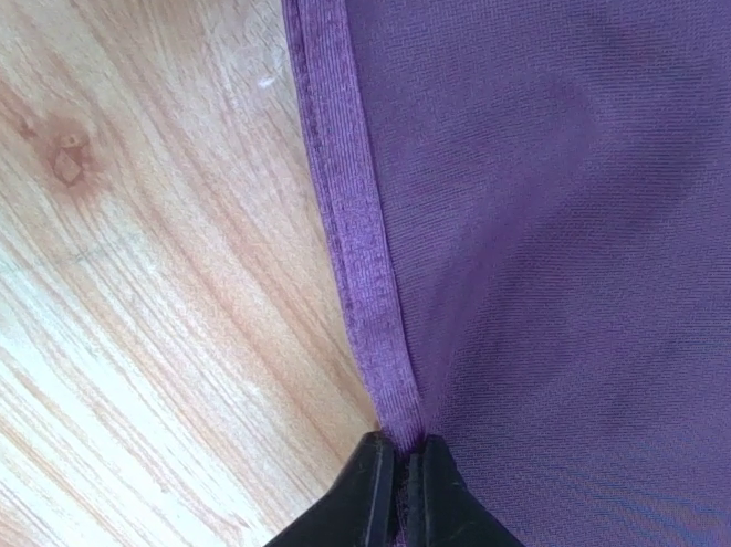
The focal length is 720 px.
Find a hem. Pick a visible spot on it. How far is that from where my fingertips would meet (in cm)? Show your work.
Where the fingertips would meet: at (395, 453), depth ≈ 14.9 cm
Hem: at (365, 274), depth ≈ 13.8 cm
Ahead = object depth - fingertip depth = 13.8 - 14.9 = -1.1 cm
Right of the fingertips ≈ -0.6 cm
Down from the fingertips ≈ -3.6 cm
Total distance = sqrt(ahead^2 + right^2 + down^2) = sqrt((-1.1)^2 + (-0.6)^2 + (-3.6)^2) = 3.8 cm
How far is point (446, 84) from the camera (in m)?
0.127
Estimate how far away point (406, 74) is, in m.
0.127
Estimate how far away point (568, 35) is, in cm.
12.5
